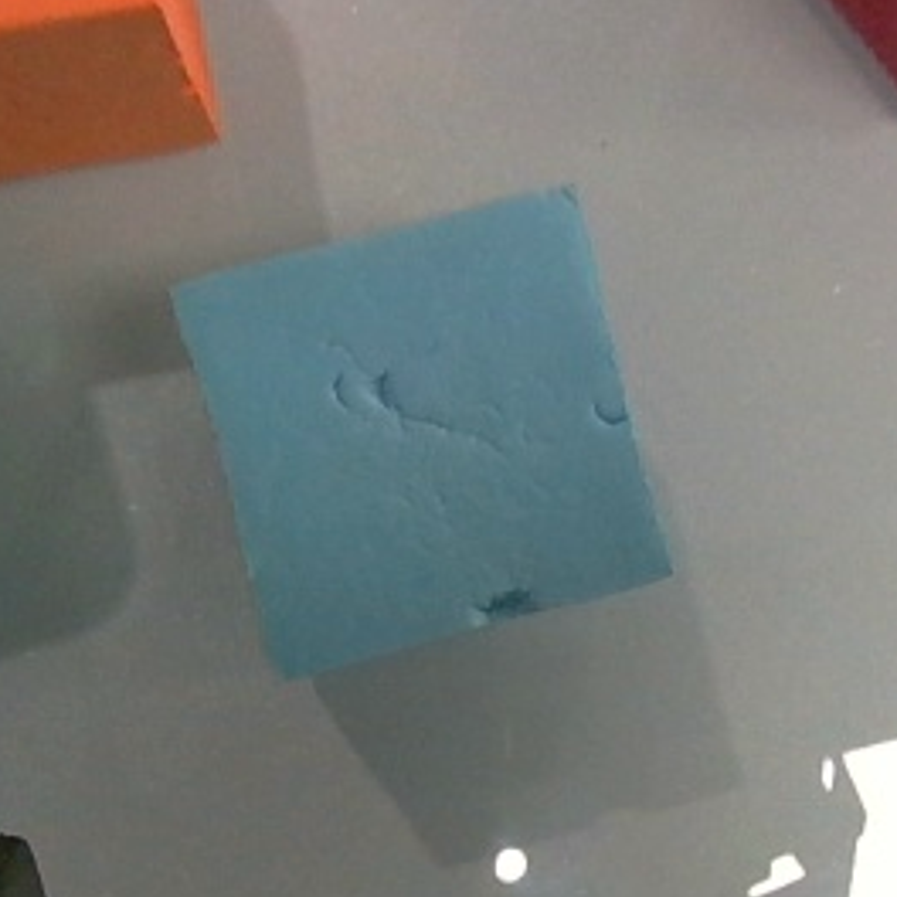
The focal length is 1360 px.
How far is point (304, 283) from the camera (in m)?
0.19
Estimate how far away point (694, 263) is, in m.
0.26
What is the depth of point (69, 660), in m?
0.25
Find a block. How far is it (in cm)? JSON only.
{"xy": [409, 385], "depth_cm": 18.9}
